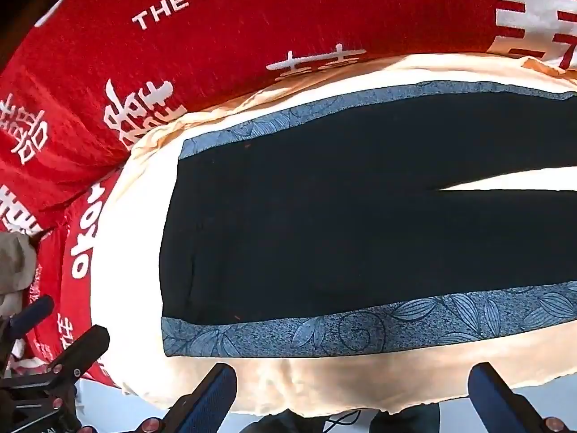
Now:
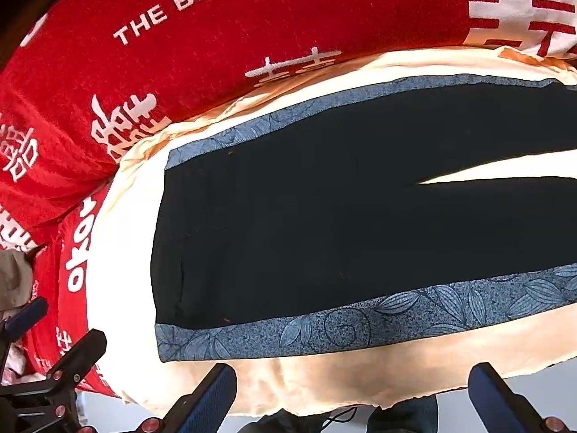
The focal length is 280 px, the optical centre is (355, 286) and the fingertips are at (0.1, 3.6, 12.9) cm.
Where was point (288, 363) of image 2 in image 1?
[298, 364]
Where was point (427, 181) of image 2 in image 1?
[447, 188]
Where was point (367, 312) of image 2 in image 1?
[383, 317]
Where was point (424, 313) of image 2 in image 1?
[439, 321]
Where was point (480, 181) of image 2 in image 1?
[501, 191]
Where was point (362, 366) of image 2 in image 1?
[375, 371]
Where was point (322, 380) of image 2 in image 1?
[332, 382]
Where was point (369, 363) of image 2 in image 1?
[382, 368]
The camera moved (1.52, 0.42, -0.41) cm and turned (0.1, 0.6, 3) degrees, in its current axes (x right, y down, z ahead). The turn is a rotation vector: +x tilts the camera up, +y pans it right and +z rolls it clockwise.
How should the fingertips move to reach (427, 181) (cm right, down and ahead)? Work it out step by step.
In image 1: (447, 188)
Lens distortion: too large to triangulate
Depth ≈ 30.2 cm
Right of the camera ≈ 8.3 cm
Down from the camera ≈ -12.2 cm
Offset = (right, down, depth) − fingertips = (8.3, -12.2, 30.2) − (0.1, 3.6, 12.9) = (8.2, -15.8, 17.3) cm
Between the fingers? no
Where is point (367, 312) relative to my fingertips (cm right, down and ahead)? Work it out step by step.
In image 1: (383, 317)
Lens distortion: small
Without the rotation = (383, 317) rotated by (-0.1, -0.6, -3) degrees = (382, 316)
Parallax in x = 382 − 367 = 15 px
Pixels from centre = 382 − 355 = 27 px
Depth = (focal length × move right − pixels from centre × move ahead) ÷ parallax = (280 × 1.52 − 27 × (-0.41)) ÷ 15 = (425.6 − (-11.07)) ÷ 15 = 436.67 ÷ 15 = 29.1 cm
Right of the camera = (x − centre x) × depth ÷ focal length = (367 − 355) × 29.1 ÷ 280 = 1.2 cm
Down from the camera = (y − centre y) × depth ÷ focal length = (312 − 286) × 29.1 ÷ 280 = 2.7 cm
Offset = (right, down, depth) − fingertips = (1.2, 2.7, 29.1) − (0.1, 3.6, 12.9) = (1.1, -0.9, 16.2) cm
Between the fingers? no
